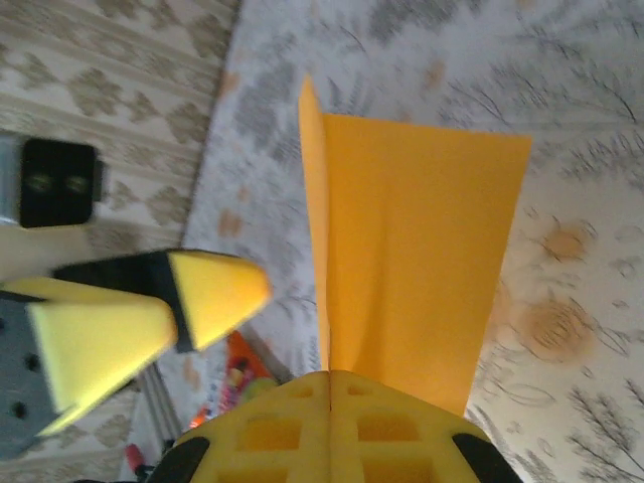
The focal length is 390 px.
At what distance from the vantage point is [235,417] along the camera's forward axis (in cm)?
6.9

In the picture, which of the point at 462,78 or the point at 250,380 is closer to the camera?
the point at 462,78

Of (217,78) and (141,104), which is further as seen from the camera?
(217,78)

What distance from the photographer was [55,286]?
0.466ft

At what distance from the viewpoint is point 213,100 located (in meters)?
0.644

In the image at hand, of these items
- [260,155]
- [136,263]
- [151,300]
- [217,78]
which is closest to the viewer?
[151,300]

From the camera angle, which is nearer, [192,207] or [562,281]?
[562,281]

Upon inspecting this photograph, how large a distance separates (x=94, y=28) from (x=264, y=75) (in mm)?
285

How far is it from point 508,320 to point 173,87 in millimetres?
614

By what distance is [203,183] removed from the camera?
58.5 cm

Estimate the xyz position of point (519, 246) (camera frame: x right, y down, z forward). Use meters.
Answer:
(0.093, 0.002, 0.186)

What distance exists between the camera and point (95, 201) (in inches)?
8.04

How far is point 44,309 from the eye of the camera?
0.118 m

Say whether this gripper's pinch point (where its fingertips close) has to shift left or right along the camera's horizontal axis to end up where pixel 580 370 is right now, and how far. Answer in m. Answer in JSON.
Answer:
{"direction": "right", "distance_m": 0.103}

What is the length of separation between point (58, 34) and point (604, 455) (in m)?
0.704

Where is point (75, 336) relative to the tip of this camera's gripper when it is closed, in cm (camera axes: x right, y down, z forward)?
(-7.8, -0.6, 2.7)

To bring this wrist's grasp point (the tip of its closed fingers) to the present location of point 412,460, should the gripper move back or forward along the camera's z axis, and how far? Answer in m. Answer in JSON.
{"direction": "back", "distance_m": 0.035}

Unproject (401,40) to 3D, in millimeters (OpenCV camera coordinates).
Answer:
(54, -142, 276)

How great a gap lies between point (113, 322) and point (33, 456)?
745 mm

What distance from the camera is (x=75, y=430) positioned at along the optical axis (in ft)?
2.203

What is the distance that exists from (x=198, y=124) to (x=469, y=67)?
529 millimetres

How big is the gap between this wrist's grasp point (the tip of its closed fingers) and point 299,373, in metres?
0.232

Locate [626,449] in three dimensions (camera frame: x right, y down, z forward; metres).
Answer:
(0.110, 0.076, 0.142)

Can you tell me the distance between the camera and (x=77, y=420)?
26.37 inches

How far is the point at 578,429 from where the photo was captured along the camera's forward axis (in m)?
0.155

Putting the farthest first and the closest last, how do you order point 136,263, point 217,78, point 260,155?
1. point 217,78
2. point 260,155
3. point 136,263

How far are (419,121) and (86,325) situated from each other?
214 mm
